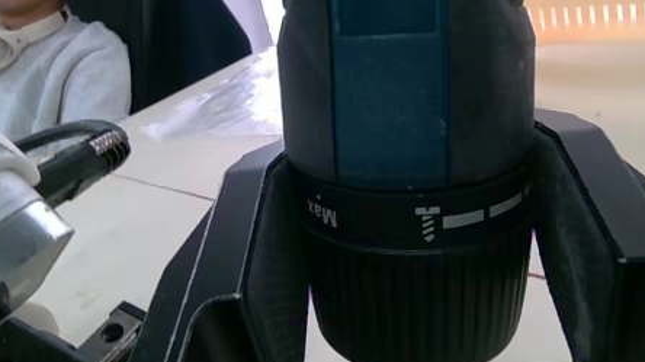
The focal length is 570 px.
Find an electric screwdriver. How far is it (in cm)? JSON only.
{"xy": [406, 42], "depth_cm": 7.0}
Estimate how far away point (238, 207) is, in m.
0.074
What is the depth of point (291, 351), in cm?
7.5
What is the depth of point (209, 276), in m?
0.064
